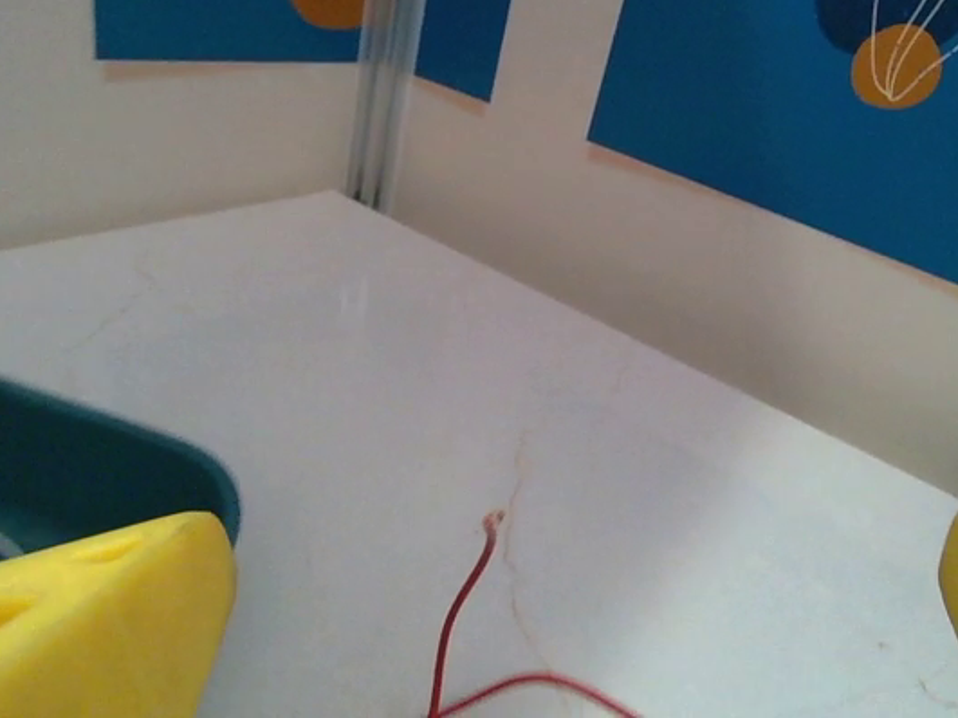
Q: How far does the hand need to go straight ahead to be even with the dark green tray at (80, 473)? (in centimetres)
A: 15.2
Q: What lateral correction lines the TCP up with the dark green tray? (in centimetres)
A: left 20.1
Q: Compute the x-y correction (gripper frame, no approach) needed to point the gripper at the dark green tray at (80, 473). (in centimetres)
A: left 20.1, down 12.0
